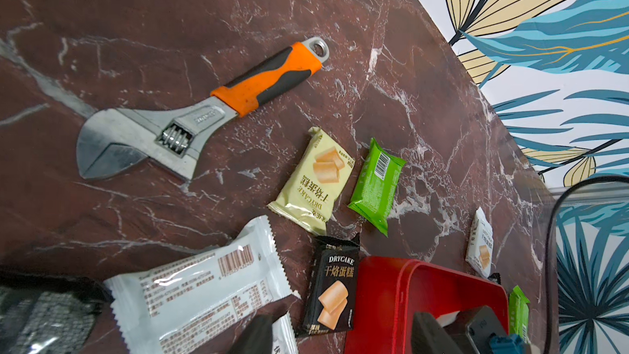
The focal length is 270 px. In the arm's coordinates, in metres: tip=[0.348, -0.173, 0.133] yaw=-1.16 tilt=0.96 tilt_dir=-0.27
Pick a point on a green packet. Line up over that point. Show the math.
Green packet: at (381, 171)
Spot straight below the gripper: (231, 285)
Error right in the picture ≈ 0.141 m
Error up in the picture ≈ 0.087 m
Picture right, in the arm's axes = (cos(yaw), sin(yaw)) = (cos(-1.16), sin(-1.16)) = (0.399, -0.917)
Picture up, in the arm's axes = (-sin(yaw), cos(yaw)) = (0.917, 0.399)
Move = error right × picture right + error up × picture up = 0.141 × (0.399, -0.917) + 0.087 × (0.917, 0.399) = (0.136, -0.095) m
New position = tip + move = (0.348, -0.173) + (0.136, -0.095) = (0.484, -0.268) m
Length of the move = √(0.136² + (-0.095)²) = 0.166 m
Lined up already (within 0.02 m)? 0.166 ≥ 0.02, so no
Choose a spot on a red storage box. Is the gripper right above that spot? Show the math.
Red storage box: at (402, 286)
Spot straight below the gripper: (231, 285)
Error right in the picture ≈ 0.116 m
Error up in the picture ≈ -0.008 m
Picture right, in the arm's axes = (cos(yaw), sin(yaw)) = (cos(-1.16), sin(-1.16)) = (0.399, -0.917)
Picture up, in the arm's axes = (-sin(yaw), cos(yaw)) = (0.917, 0.399)
Move = error right × picture right + error up × picture up = 0.116 × (0.399, -0.917) + (-0.008) × (0.917, 0.399) = (0.039, -0.110) m
New position = tip + move = (0.348, -0.173) + (0.039, -0.110) = (0.387, -0.283) m
Length of the move = √(0.039² + (-0.110)²) = 0.117 m
Lined up (within 0.02 m)? 0.117 ≥ 0.02, so no
